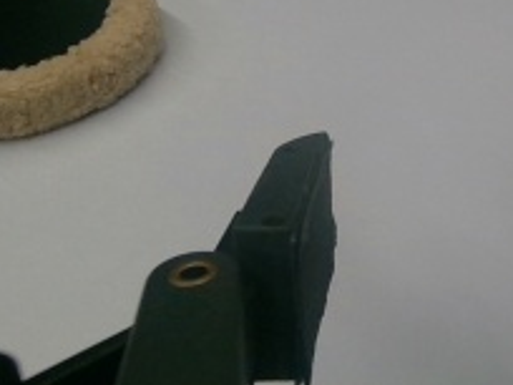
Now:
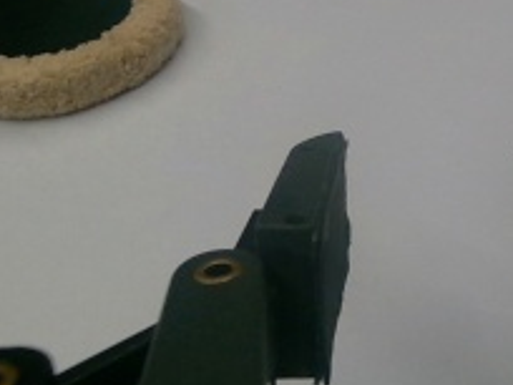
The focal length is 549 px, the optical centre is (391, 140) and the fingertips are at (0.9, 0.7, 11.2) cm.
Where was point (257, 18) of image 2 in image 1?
[244, 32]
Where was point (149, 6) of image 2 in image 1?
[124, 18]
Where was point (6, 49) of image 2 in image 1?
out of view
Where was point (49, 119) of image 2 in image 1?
[4, 142]
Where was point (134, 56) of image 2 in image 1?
[103, 75]
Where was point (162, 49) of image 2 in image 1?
[136, 66]
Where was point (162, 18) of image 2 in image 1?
[137, 32]
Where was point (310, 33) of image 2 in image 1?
[301, 50]
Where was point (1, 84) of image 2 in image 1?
out of view
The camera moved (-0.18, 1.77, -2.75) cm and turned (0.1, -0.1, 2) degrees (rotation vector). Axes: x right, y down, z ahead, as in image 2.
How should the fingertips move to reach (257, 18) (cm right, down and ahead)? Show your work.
Match in image 1: (244, 32)
Lens distortion: small
Without the rotation = (244, 32) rotated by (-0.1, 0.1, -2) degrees = (241, 38)
Parallax in y = 38 - 18 = 20 px
Pixels from centre = 38 - 140 = -102 px
Depth = (focal length · move down - pixels from centre · move ahead) / parallax = (549 · 1.77 - (-102) · (-2.75)) / 20 = (971.73 - 280.5) / 20 = 691.23 / 20 = 34.6 cm
Right of the camera = (x - centre x) · depth / focal length = (257 - 391) · 34.6 / 549 = -8.4 cm
Down from the camera = (y - centre y) · depth / focal length = (18 - 140) · 34.6 / 549 = -7.7 cm
Offset = (right, down, depth) - fingertips = (-8.4, -7.7, 34.6) - (0.9, 0.7, 11.2) = (-9.3, -8.4, 23.4) cm
Between the fingers? no
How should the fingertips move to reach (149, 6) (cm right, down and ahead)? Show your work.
Match in image 1: (124, 18)
Lens distortion: small
Without the rotation = (124, 18) rotated by (-0.1, 0.1, -2) degrees = (121, 28)
Parallax in x = 121 - 149 = -28 px
Pixels from centre = 121 - 391 = -270 px
Depth = (focal length · move right - pixels from centre · move ahead) / parallax = (549 · (-0.18) - (-270) · (-2.75)) / (-28) = (-98.82 - 742.5) / (-28) = -841.32 / (-28) = 30.0 cm
Right of the camera = (x - centre x) · depth / focal length = (149 - 391) · 30.0 / 549 = -13.2 cm
Down from the camera = (y - centre y) · depth / focal length = (6 - 140) · 30.0 / 549 = -7.3 cm
Offset = (right, down, depth) - fingertips = (-13.2, -7.3, 30.0) - (0.9, 0.7, 11.2) = (-14.1, -8.0, 18.8) cm
Between the fingers? no
